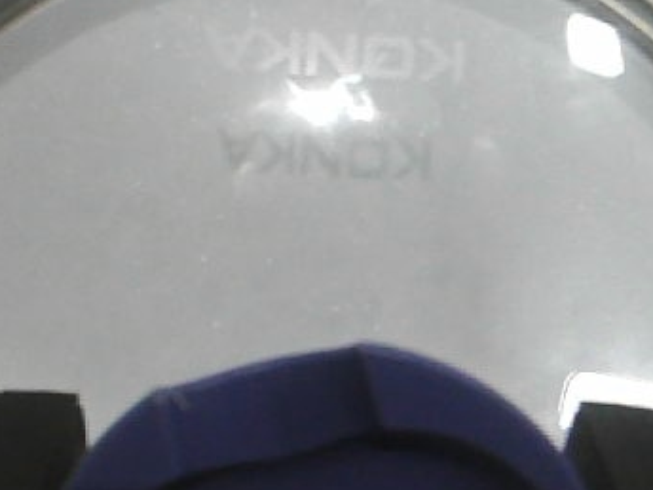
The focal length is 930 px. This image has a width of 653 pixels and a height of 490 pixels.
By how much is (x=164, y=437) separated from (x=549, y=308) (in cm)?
8.4

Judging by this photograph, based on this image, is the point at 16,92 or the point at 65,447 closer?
the point at 65,447

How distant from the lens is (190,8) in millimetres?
145

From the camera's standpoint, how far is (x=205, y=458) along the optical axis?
0.290 ft

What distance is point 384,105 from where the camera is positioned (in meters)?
0.148

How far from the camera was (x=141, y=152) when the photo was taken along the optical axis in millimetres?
148

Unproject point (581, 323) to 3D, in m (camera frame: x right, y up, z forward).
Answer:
(0.042, -0.013, 0.154)

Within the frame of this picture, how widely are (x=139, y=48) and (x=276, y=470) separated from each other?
0.081 metres

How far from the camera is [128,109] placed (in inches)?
5.80

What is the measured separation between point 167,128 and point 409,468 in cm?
7.8

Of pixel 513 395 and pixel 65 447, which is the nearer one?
pixel 65 447

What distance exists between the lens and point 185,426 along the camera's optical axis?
89 mm

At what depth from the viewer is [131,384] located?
0.504ft

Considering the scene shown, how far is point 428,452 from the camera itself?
0.089m

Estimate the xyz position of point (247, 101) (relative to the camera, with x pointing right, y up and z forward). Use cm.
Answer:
(-1.3, 2.3, 14.8)

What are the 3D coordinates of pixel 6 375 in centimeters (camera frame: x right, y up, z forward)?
(-5.2, -2.1, 15.3)

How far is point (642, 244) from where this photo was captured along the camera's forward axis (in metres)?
0.153

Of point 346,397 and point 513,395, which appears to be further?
point 513,395

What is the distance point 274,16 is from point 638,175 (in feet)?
0.209

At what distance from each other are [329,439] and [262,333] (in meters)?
0.064
